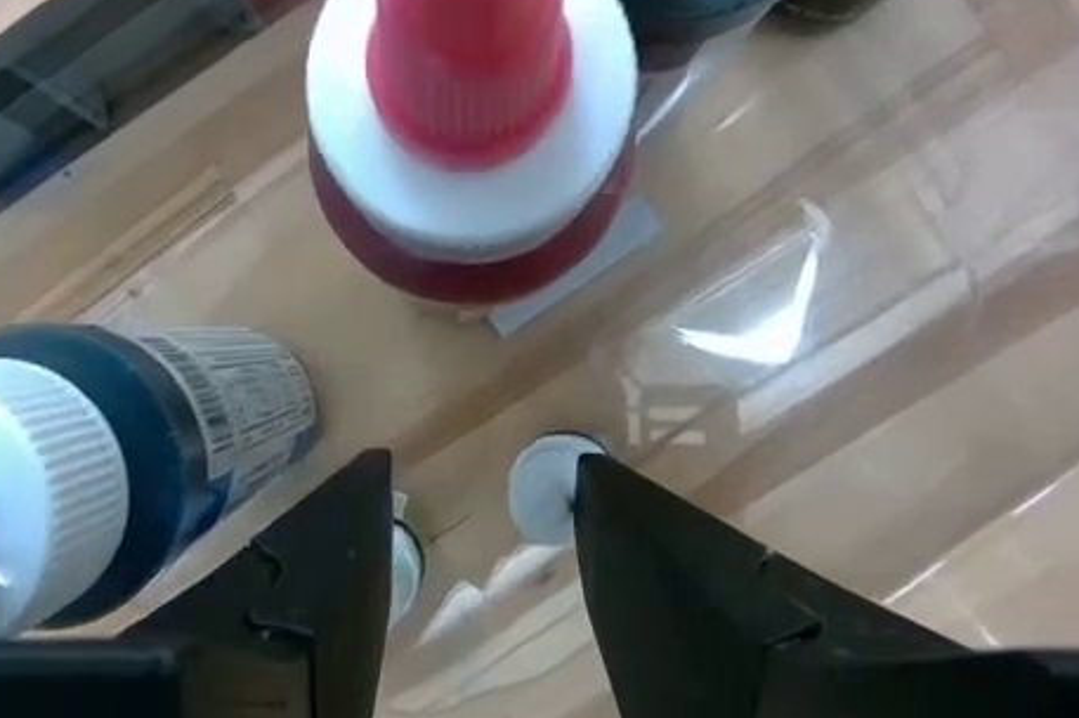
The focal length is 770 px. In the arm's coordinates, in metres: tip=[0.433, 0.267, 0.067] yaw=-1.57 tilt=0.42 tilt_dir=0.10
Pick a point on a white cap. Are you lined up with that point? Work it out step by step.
White cap: pixel (546, 468)
Spot straight below the gripper: (489, 468)
Gap right in the image ≈ 0.011 m
Gap up in the image ≈ 0.000 m
Image right, in the arm's axes = (cos(yaw), sin(yaw)) = (cos(-1.57), sin(-1.57)) = (0.001, -1.000)
Image up, in the arm's axes = (-sin(yaw), cos(yaw)) = (1.000, 0.001)
Move = gap right · image right + gap up · image up = 0.011 · (0.001, -1.000) + 0.000 · (1.000, 0.001) = (0.000, -0.011) m
Target = tip + move = (0.433, 0.267) + (0.000, -0.011) = (0.433, 0.256) m
Length of the move = √(0.000² + (-0.011)²) = 0.011 m
Lined up (within 0.02 m)? 0.011 < 0.02, so yes
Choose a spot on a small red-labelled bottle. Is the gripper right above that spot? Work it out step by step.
Small red-labelled bottle: pixel (473, 57)
Spot straight below the gripper: (489, 468)
Gap right in the image ≈ -0.004 m
Gap up in the image ≈ 0.034 m
Image right, in the arm's axes = (cos(yaw), sin(yaw)) = (cos(-1.57), sin(-1.57)) = (0.001, -1.000)
Image up, in the arm's axes = (-sin(yaw), cos(yaw)) = (1.000, 0.001)
Move = gap right · image right + gap up · image up = -0.004 · (0.001, -1.000) + 0.034 · (1.000, 0.001) = (0.034, 0.004) m
Target = tip + move = (0.433, 0.267) + (0.034, 0.004) = (0.467, 0.271) m
Length of the move = √(0.034² + 0.004²) = 0.034 m
Lined up (within 0.02 m)? 0.034 ≥ 0.02, so no
